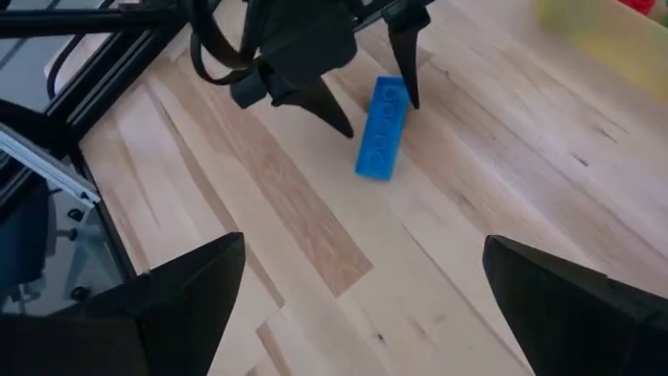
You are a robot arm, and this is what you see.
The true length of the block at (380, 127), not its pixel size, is 9.8 cm.
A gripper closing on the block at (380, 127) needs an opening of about 3.4 cm.
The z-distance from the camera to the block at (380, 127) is 31.0 cm.
